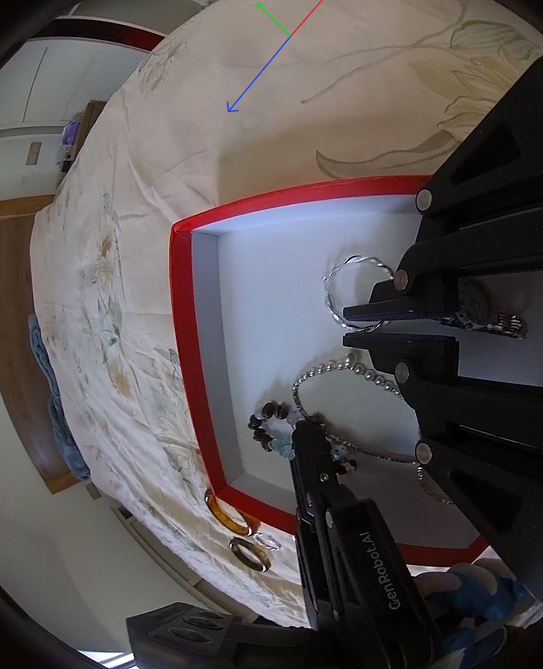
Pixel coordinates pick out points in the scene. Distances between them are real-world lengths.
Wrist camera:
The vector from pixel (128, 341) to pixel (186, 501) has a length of 11 inches.
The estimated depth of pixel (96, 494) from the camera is 51 inches.
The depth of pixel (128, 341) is 11 inches.
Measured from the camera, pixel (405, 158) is 4 inches away.
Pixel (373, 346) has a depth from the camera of 4 inches.
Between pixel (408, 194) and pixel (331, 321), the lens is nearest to pixel (408, 194).
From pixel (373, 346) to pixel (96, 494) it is 91 inches.
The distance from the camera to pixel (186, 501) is 13 inches.
